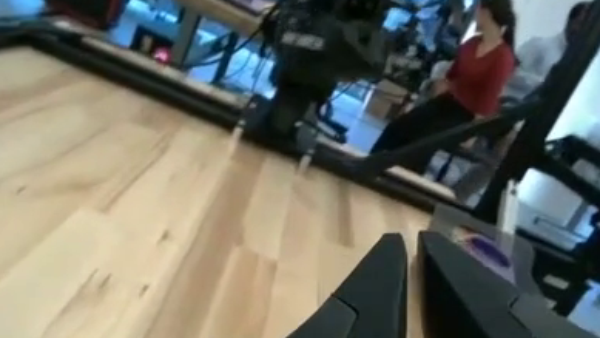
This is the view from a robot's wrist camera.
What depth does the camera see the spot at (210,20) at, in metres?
2.002m, roughly.
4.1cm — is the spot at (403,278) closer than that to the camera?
no
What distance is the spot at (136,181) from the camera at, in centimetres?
It's 52.3cm away.
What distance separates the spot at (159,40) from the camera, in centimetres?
About 274.8cm from the camera.
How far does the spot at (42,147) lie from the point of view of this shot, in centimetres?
The camera is 51.0cm from the spot at (42,147).
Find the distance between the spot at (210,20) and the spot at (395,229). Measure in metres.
1.555m
